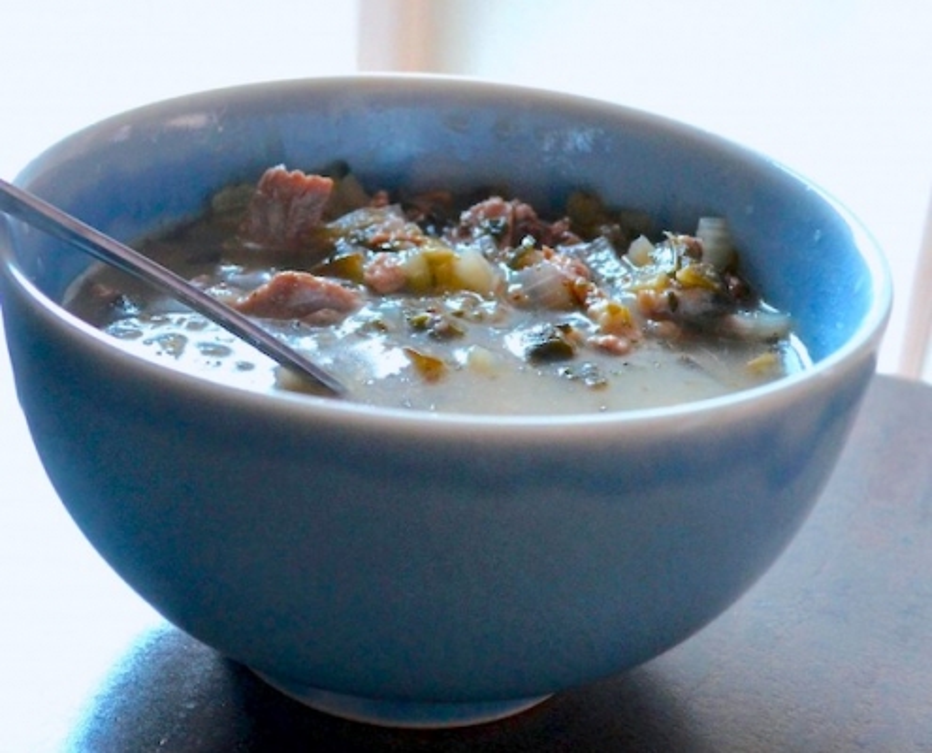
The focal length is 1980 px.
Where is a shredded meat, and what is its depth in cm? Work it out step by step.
Pixel: (300, 298)
Edges: (236, 304), (360, 298)
Size in the image = sqrt((360 - 236)^2 + (304 - 298)^2) = 124 px
True size: about 2.5 cm
Depth = focal length * true size / size in the image = 1980 * 2.5 / 124 = 39.9 cm
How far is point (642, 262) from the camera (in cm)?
44.4
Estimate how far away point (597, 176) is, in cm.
46.2
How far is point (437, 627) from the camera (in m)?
0.32
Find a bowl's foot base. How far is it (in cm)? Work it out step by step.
Pixel: (400, 706)
Edges: (257, 672), (539, 703)
Size in the image = sqrt((539 - 257)^2 + (703 - 672)^2) = 284 px
True size: about 5.1 cm
Depth = focal length * true size / size in the image = 1980 * 5.1 / 284 = 35.6 cm
